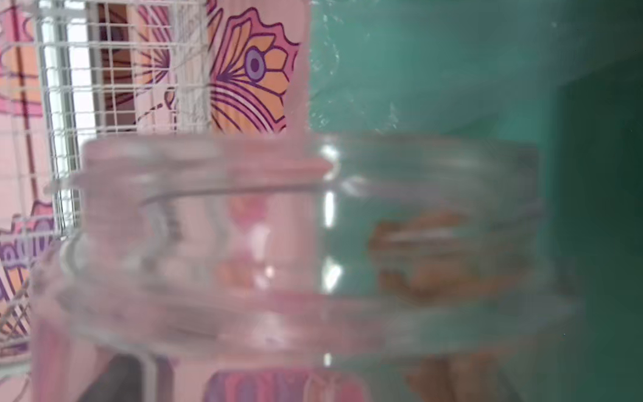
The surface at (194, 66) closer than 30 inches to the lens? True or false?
True.
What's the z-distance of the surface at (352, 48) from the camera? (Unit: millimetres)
I'd estimate 209 millimetres.
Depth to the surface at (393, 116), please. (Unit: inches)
Somewhere near 8.9 inches.
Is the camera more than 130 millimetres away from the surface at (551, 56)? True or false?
True.
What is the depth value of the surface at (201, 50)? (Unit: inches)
The depth is 12.4 inches.
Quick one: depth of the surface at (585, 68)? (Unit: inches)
Around 10.0 inches.
